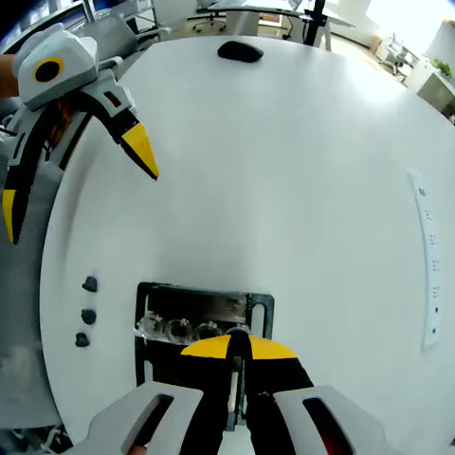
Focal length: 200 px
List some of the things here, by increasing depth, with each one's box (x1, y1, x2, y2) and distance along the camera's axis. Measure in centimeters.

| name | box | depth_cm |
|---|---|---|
| small black cap | [75, 333, 90, 348] | 16.5 |
| small black cap | [82, 309, 97, 325] | 17.3 |
| small black cap | [82, 276, 98, 293] | 17.7 |

